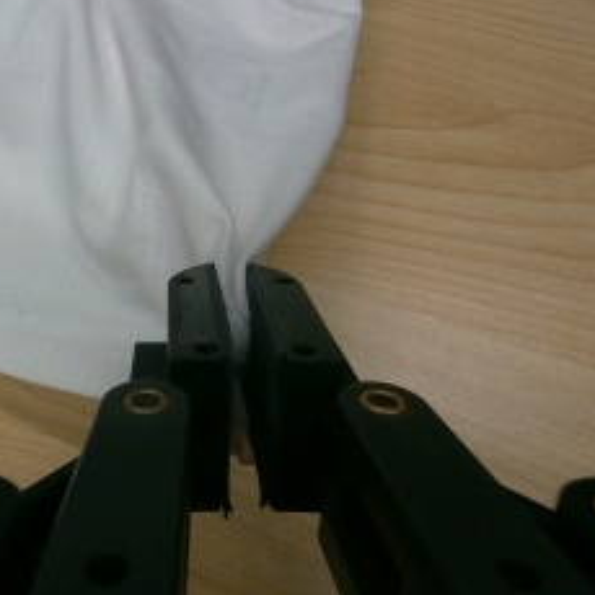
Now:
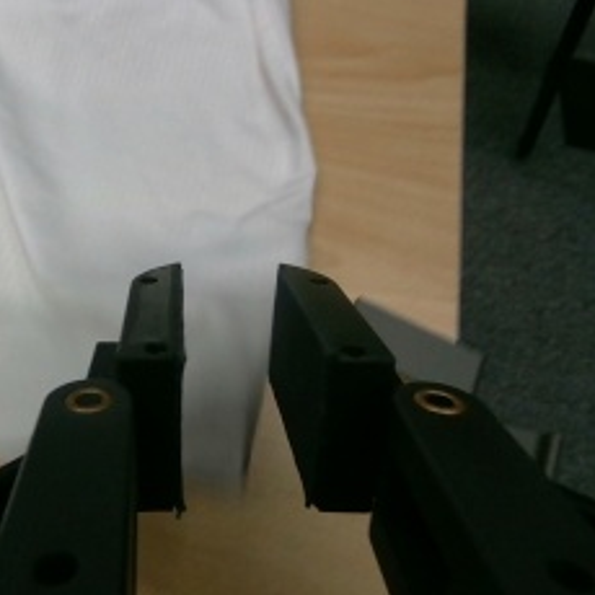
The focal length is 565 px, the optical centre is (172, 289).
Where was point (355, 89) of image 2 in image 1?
[473, 183]
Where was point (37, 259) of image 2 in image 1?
out of view
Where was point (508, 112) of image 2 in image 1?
out of view
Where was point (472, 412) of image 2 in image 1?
on the gripper
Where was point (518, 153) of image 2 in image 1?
out of view
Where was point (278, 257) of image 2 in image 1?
hidden
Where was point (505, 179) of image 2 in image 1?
hidden
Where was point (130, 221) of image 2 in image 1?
hidden
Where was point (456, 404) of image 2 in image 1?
on the gripper
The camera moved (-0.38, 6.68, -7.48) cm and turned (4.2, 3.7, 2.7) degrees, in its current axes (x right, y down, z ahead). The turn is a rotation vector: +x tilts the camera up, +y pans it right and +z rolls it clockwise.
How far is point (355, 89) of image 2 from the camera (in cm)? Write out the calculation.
Same point in image 1: (473, 183)
Lens distortion: small
Corrected for the turn = (473, 183) rotated by (-4.2, -3.7, -2.7) degrees = (420, 215)
Shift in y = 215 - 89 = 126 px
Pixels from centre = 215 - 289 = -74 px
Depth = (focal length × move down - pixels from centre × move ahead) / shift = (565 × 6.68 - (-74) × (-7.48)) / 126 = (3774.2 - 553.52) / 126 = 3220.68 / 126 = 25.6 cm
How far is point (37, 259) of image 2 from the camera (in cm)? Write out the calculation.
Same point in image 1: out of view, so can't triangulate
Estimated depth ≈ 19.9 cm
